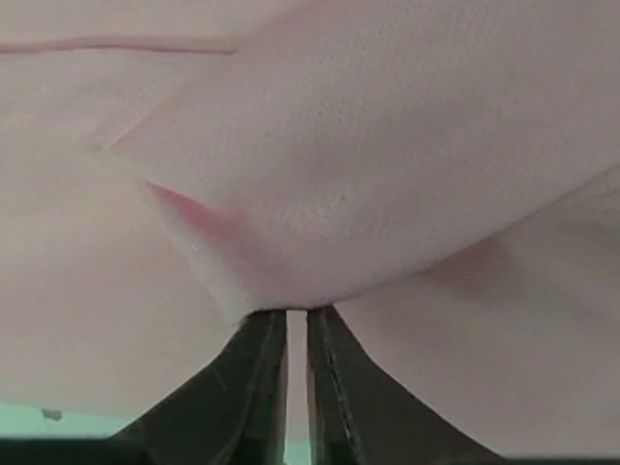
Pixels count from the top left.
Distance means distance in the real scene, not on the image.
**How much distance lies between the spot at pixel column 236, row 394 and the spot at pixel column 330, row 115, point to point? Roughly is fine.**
That's roughly 0.08m.

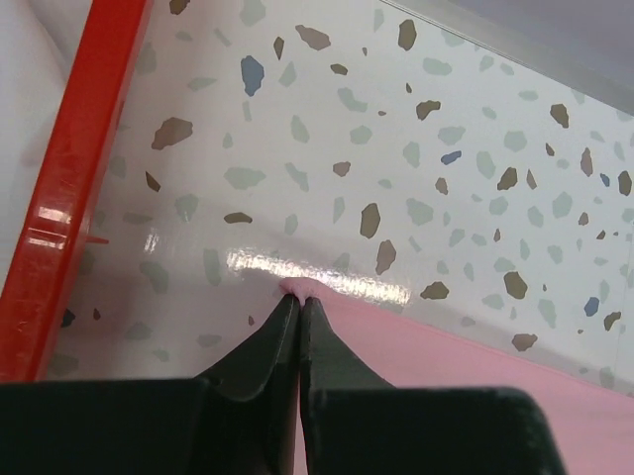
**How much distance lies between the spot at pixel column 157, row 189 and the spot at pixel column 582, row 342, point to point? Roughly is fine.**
That's roughly 0.29m.

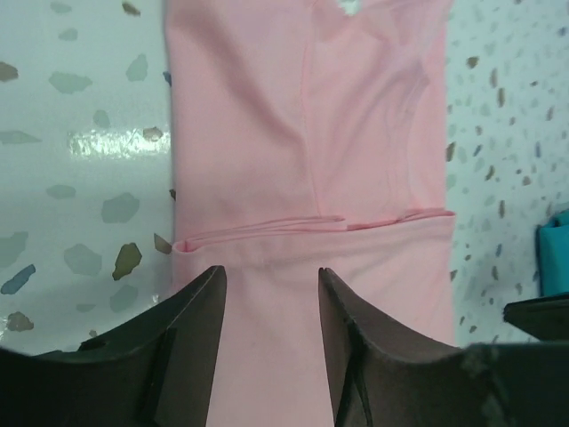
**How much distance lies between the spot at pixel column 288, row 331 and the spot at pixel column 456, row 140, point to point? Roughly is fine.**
That's roughly 0.24m.

